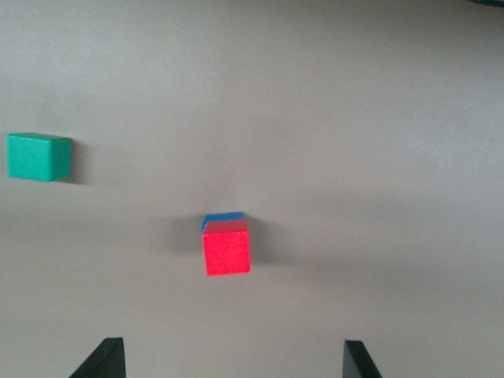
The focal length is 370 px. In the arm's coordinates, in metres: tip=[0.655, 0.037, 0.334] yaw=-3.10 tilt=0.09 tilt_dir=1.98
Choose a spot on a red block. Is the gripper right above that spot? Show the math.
Red block: pixel (225, 237)
Where the gripper would land: (243, 208)
Offset right in the image: about -0.019 m
Offset up in the image: about -0.012 m
Image right, in the arm's axes = (cos(yaw), sin(yaw)) = (cos(-3.10), sin(-3.10)) = (-0.999, -0.042)
Image up, in the arm's axes = (-sin(yaw), cos(yaw)) = (0.042, -0.999)
Move = offset right * image right + offset up * image up = -0.019 * (-0.999, -0.042) + (-0.012) * (0.042, -0.999) = (0.018, 0.013) m
Target = tip + move = (0.655, 0.037) + (0.018, 0.013) = (0.673, 0.050) m
Length of the move = sqrt(0.018^2 + 0.013^2) = 0.022 m
Lined up (within 0.02 m)? 0.022 >= 0.02, so no
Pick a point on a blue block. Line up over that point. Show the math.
Blue block: pixel (225, 216)
Where the gripper would land: (243, 208)
Offset right in the image: about -0.023 m
Offset up in the image: about -0.006 m
Image right, in the arm's axes = (cos(yaw), sin(yaw)) = (cos(-3.10), sin(-3.10)) = (-0.999, -0.042)
Image up, in the arm's axes = (-sin(yaw), cos(yaw)) = (0.042, -0.999)
Move = offset right * image right + offset up * image up = -0.023 * (-0.999, -0.042) + (-0.006) * (0.042, -0.999) = (0.023, 0.007) m
Target = tip + move = (0.655, 0.037) + (0.023, 0.007) = (0.678, 0.044) m
Length of the move = sqrt(0.023^2 + 0.007^2) = 0.024 m
Lined up to begin with (within 0.02 m)? 0.024 >= 0.02, so no
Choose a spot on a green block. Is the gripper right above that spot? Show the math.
Green block: pixel (39, 157)
Where the gripper would land: (243, 208)
Offset right in the image: about -0.226 m
Offset up in the image: about 0.074 m
Image right, in the arm's axes = (cos(yaw), sin(yaw)) = (cos(-3.10), sin(-3.10)) = (-0.999, -0.042)
Image up, in the arm's axes = (-sin(yaw), cos(yaw)) = (0.042, -0.999)
Move = offset right * image right + offset up * image up = -0.226 * (-0.999, -0.042) + 0.074 * (0.042, -0.999) = (0.229, -0.064) m
Target = tip + move = (0.655, 0.037) + (0.229, -0.064) = (0.884, -0.027) m
Length of the move = sqrt(0.229^2 + (-0.064)^2) = 0.238 m
Lined up (within 0.02 m)? 0.238 >= 0.02, so no
